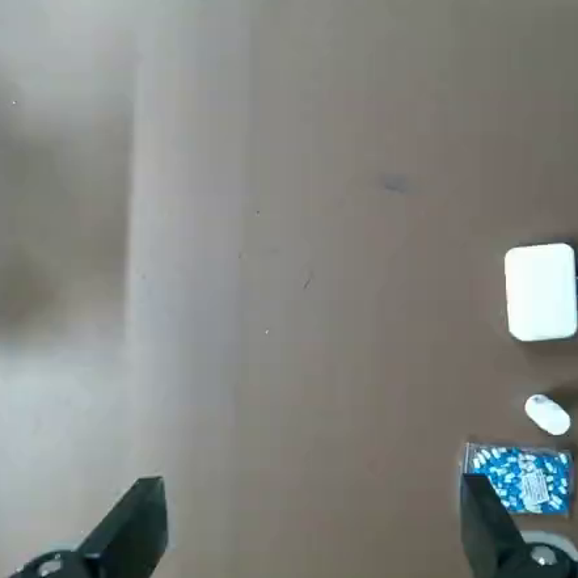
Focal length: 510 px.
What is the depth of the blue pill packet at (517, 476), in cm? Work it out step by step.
Actual size: about 8.2 cm
Opposite edges: (515, 513), (520, 448)
Size in the image = sqrt((520 - 515)^2 + (513 - 448)^2) = 65 px
Distance from the camera = focal length * actual size / size in the image = 510 * 8.2 / 65 = 64.3 cm
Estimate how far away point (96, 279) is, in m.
0.594
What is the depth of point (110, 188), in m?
0.583
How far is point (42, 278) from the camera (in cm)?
59.3
